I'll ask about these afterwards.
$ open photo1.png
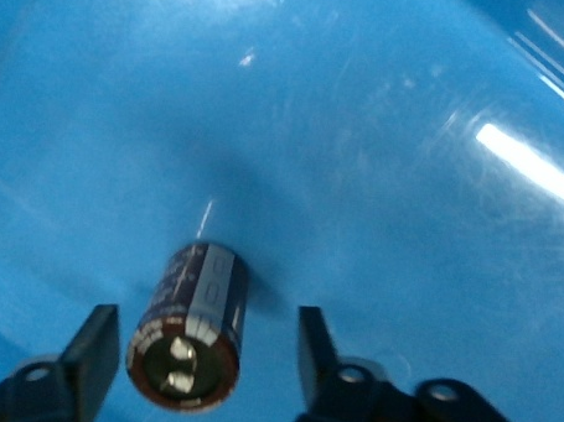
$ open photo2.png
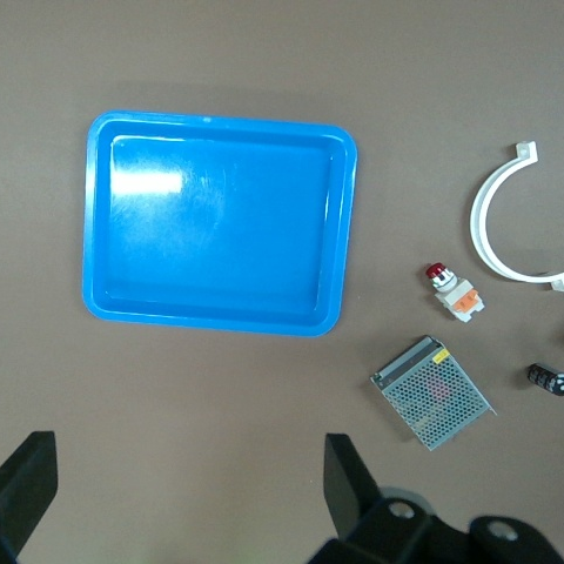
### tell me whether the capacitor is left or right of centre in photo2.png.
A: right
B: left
A

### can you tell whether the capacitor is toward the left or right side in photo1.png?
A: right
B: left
B

